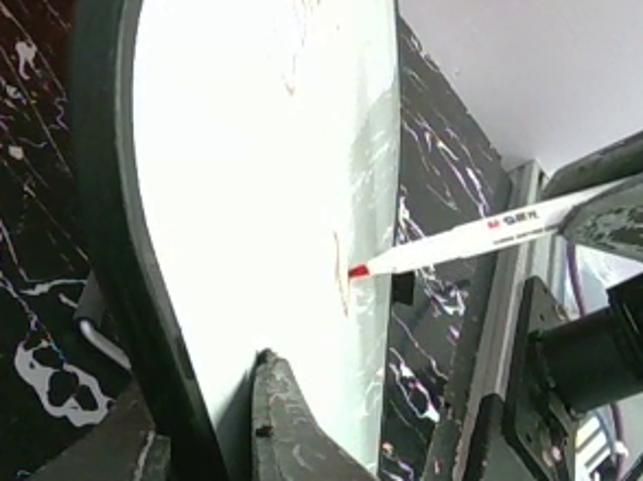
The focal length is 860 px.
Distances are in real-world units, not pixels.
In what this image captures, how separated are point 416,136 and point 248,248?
54.5 cm

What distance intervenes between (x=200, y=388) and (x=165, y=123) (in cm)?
3.3

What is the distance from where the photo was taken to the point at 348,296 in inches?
10.05

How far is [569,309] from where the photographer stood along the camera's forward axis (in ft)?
2.371

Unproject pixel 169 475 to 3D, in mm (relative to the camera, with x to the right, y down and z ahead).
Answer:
(-20, 30, 107)

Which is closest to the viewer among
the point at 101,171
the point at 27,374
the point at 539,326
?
the point at 101,171

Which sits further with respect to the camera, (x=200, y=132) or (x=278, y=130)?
(x=278, y=130)

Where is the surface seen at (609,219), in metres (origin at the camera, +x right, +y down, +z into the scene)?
(0.084, -0.006, 0.264)

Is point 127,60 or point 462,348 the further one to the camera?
point 462,348

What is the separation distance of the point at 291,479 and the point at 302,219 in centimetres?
9.8

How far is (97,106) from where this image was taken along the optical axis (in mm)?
85

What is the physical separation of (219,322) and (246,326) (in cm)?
1.5

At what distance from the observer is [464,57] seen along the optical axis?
81.2 cm

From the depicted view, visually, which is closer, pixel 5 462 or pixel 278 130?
pixel 278 130

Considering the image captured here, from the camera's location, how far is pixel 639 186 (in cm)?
25.9

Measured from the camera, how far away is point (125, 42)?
8.7cm

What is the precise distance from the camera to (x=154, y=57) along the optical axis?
0.095 m

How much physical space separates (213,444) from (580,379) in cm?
53.4

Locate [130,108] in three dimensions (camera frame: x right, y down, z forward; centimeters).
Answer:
(-2.0, -1.4, 8.7)

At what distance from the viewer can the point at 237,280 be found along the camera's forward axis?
0.127 meters

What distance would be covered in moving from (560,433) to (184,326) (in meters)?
0.537

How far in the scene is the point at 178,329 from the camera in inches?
3.86

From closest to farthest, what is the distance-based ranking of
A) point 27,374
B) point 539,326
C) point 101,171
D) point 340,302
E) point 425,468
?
point 101,171
point 340,302
point 27,374
point 425,468
point 539,326
